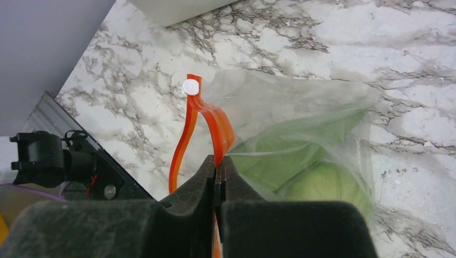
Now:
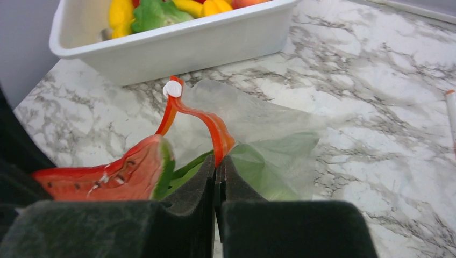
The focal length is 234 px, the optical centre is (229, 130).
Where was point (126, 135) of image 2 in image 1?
[171, 74]
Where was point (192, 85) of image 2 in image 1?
[233, 18]
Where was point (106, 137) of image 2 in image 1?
[154, 77]
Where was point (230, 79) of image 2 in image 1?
[274, 7]
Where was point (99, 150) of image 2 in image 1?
[148, 89]
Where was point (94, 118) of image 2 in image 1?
[142, 60]
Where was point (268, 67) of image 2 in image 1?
out of view
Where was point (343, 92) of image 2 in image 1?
[414, 4]
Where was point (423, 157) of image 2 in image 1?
out of view
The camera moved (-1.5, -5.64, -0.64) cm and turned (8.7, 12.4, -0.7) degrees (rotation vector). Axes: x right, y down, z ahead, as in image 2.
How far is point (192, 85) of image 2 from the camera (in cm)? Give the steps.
Same point in image 1: (233, 18)
Lens distortion: small
Without the rotation = (233, 18) rotated by (-8.7, -12.4, 0.7) degrees = (184, 57)
Disparity in y = 57 - 85 = -28 px
Pixels from centre = 57 - 130 = -73 px
Depth = (focal length * move down - pixels from centre * move ahead) / disparity = (234 * (-5.64) - (-73) * (-0.64)) / (-28) = (-1319.76 - 46.72) / (-28) = -1366.48 / (-28) = 48.8 cm
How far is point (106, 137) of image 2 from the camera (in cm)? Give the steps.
Same point in image 1: (154, 77)
Lens distortion: small
Without the rotation = (154, 77) rotated by (-8.7, -12.4, 0.7) degrees = (96, 109)
Disparity in y = 109 - 137 = -28 px
Pixels from centre = 109 - 130 = -21 px
Depth = (focal length * move down - pixels from centre * move ahead) / disparity = (234 * (-5.64) - (-21) * (-0.64)) / (-28) = (-1319.76 - 13.44) / (-28) = -1333.2 / (-28) = 47.6 cm
